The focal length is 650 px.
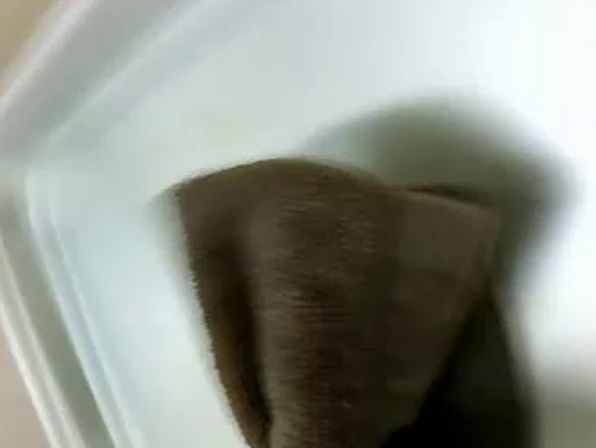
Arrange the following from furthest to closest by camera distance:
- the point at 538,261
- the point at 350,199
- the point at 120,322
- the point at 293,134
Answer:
1. the point at 120,322
2. the point at 293,134
3. the point at 538,261
4. the point at 350,199

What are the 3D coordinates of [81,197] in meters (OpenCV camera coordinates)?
(-0.091, -0.013, 0.264)

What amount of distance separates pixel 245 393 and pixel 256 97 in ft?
0.297

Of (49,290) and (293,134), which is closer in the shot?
(293,134)

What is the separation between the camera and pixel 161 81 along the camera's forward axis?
0.210 m

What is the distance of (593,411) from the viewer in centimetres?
13.8

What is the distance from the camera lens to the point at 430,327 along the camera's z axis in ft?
0.396

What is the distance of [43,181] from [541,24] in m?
0.228

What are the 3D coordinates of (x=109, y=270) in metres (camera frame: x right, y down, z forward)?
(-0.078, 0.018, 0.264)

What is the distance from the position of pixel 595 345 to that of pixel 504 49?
69mm

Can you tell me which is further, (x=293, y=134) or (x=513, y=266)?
(x=293, y=134)

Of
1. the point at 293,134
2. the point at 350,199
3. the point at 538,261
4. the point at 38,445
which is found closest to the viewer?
the point at 350,199

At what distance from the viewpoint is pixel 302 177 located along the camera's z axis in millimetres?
121

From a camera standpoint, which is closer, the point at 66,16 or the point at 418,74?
the point at 418,74

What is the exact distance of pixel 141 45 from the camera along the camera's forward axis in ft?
0.688

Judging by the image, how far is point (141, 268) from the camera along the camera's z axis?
247mm

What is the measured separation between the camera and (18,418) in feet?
1.345

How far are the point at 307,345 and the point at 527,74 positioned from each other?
0.074 metres

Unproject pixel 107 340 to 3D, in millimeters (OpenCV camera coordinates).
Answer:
(-86, 51, 281)

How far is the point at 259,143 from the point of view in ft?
0.621

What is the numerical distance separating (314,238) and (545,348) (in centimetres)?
6.6

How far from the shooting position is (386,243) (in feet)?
0.390

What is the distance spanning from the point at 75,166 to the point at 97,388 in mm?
108
